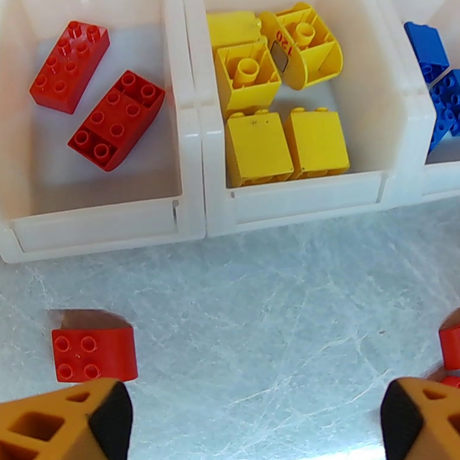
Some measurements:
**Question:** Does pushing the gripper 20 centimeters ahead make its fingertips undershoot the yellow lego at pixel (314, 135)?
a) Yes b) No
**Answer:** b

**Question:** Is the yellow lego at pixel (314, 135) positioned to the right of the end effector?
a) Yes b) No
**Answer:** a

